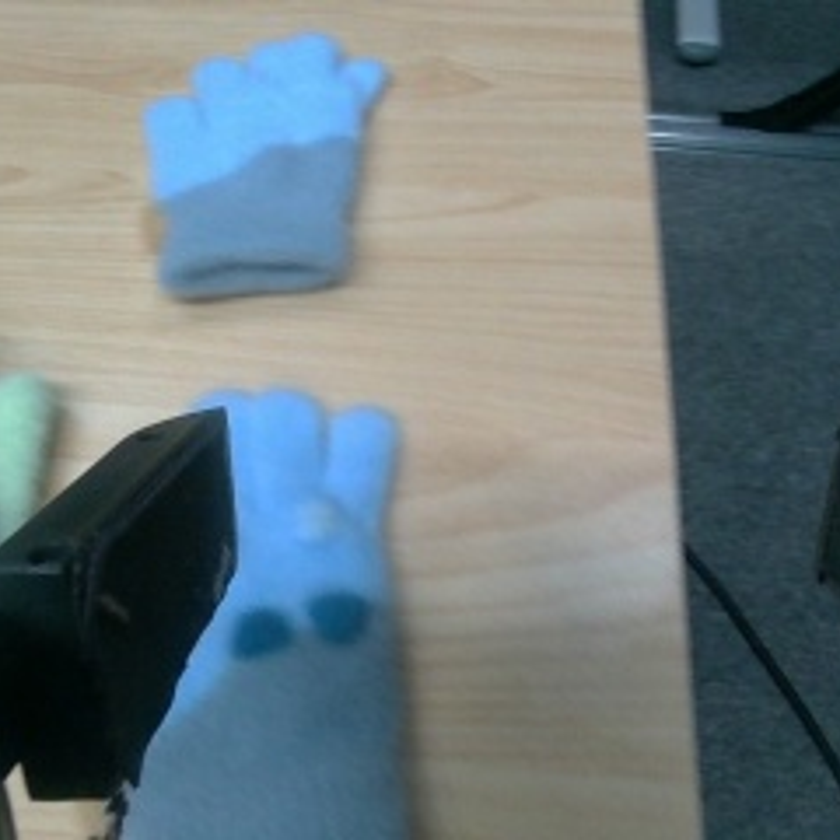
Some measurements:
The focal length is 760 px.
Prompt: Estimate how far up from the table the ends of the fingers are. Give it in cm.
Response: 8.5 cm

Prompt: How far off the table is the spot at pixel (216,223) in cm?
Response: 1.7 cm

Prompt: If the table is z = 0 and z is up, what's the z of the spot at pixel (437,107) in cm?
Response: 0.0 cm

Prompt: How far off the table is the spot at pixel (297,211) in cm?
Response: 1.6 cm

